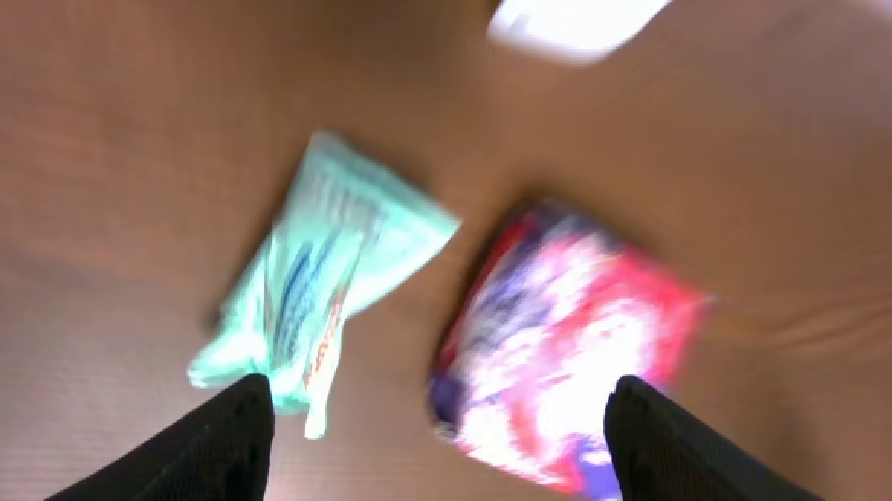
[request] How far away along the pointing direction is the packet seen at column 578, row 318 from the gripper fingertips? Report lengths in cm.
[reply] 13
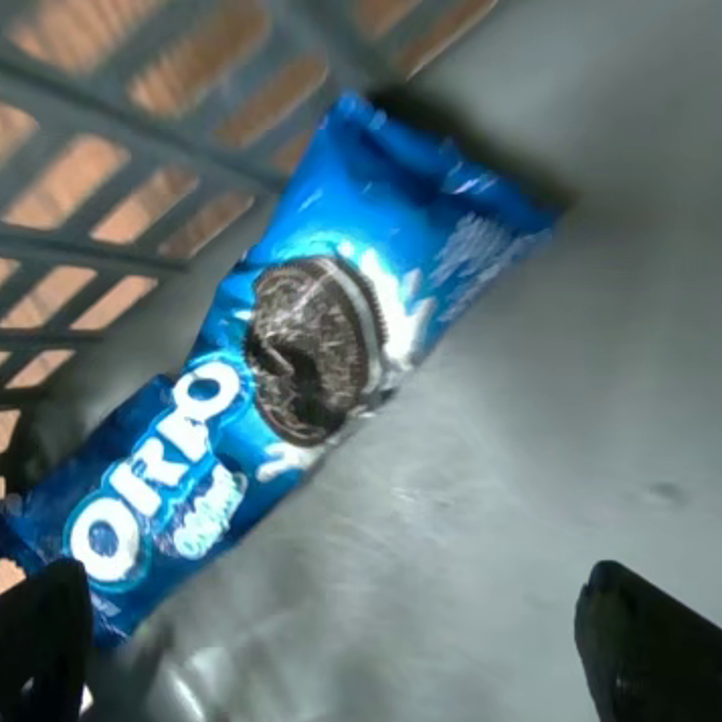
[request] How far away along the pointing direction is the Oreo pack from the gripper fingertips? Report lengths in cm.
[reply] 7
